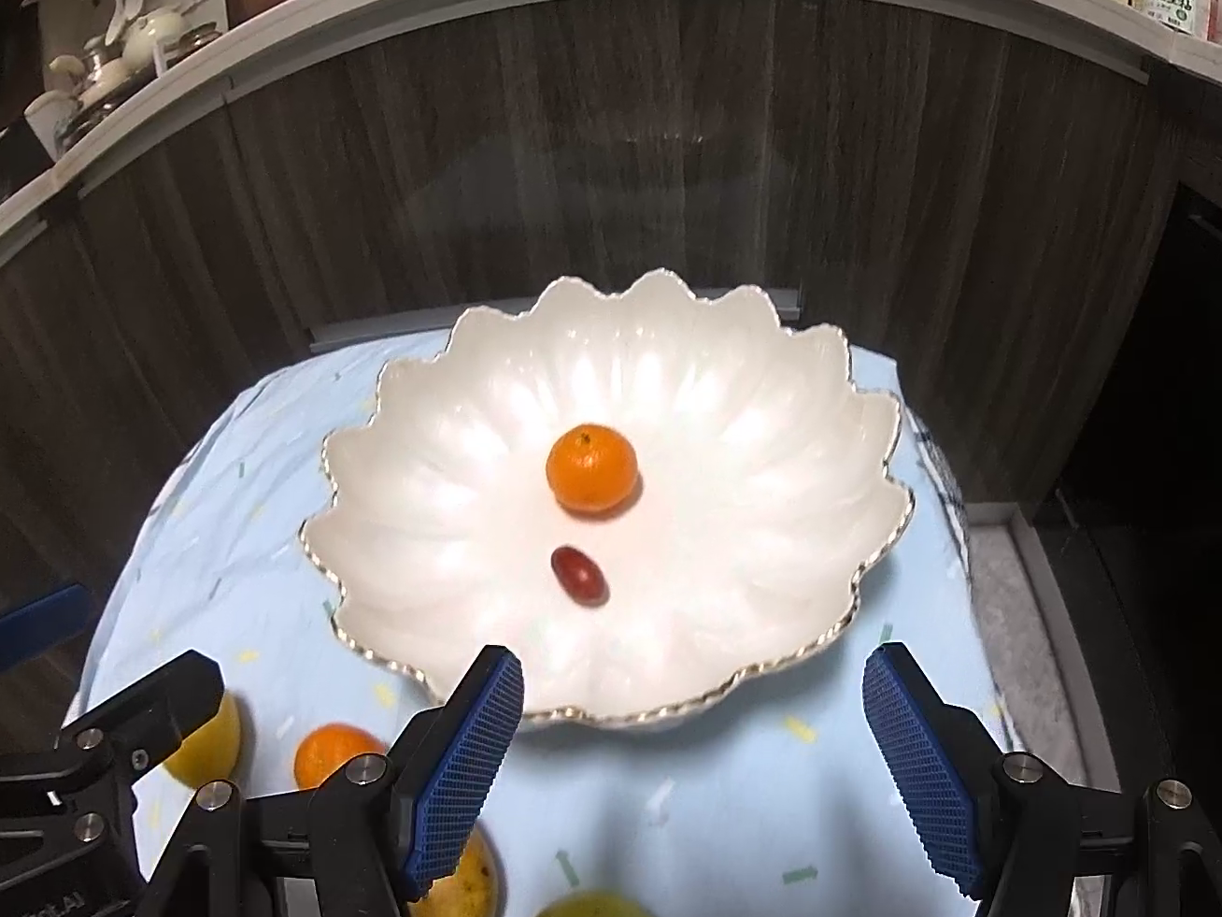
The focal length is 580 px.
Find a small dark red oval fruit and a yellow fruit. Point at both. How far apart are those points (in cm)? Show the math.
Small dark red oval fruit: at (577, 573), depth ≈ 25.5 cm
Yellow fruit: at (452, 915), depth ≈ 14.8 cm
Offset across the image ≈ 11.5 cm
Depth offset = 25.5 - 14.8 = 10.7 cm
Straight-line distance = √(offset across the image² + depth offset²) = √(11.5² + 10.7²) = 15.7 cm
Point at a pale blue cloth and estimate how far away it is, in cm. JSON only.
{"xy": [696, 818], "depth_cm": 19.9}
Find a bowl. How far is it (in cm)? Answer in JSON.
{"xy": [759, 518], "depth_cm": 29.3}
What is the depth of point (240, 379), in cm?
60.4
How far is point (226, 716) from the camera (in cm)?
19.3
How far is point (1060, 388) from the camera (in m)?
0.63
